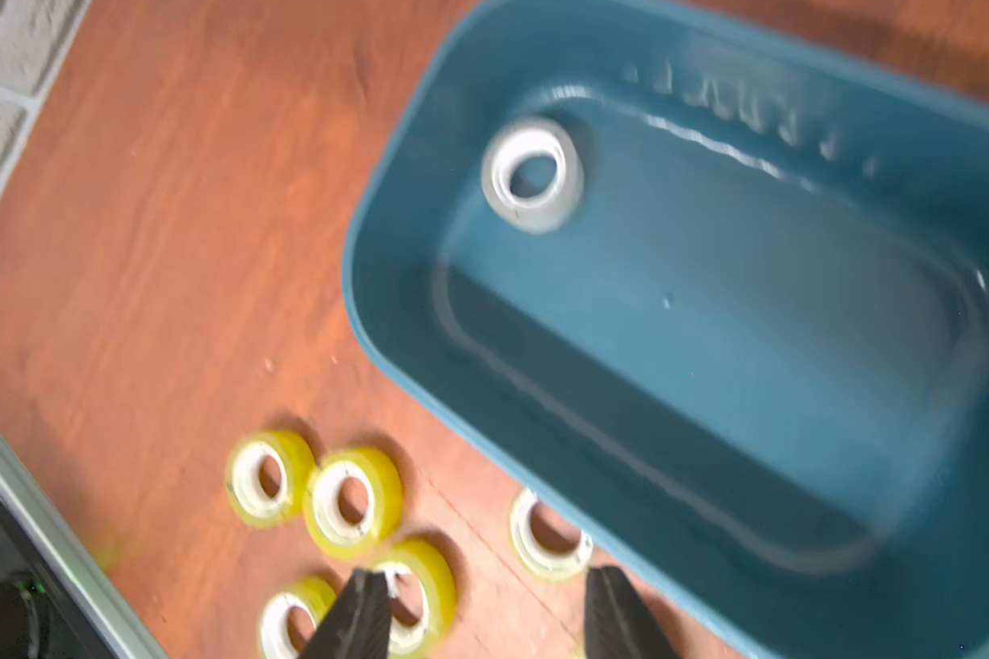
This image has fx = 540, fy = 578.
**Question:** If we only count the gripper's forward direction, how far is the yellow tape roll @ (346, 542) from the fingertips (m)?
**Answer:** 0.13 m or so.

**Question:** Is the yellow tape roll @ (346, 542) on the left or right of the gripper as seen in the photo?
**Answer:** Should be left.

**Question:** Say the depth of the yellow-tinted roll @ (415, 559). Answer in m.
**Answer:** Looks like 0.25 m.

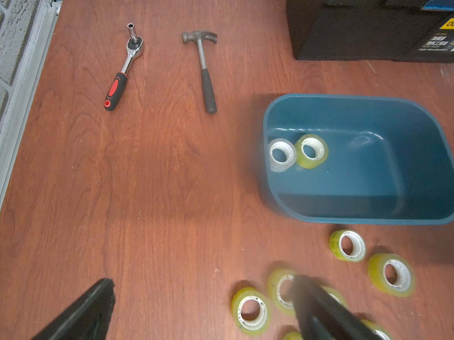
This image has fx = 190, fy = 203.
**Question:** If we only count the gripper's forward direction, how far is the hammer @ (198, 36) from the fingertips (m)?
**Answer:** 0.38 m or so.

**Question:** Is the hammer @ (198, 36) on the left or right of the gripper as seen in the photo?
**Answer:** Should be left.

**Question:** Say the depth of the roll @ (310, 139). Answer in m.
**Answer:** Looks like 0.30 m.

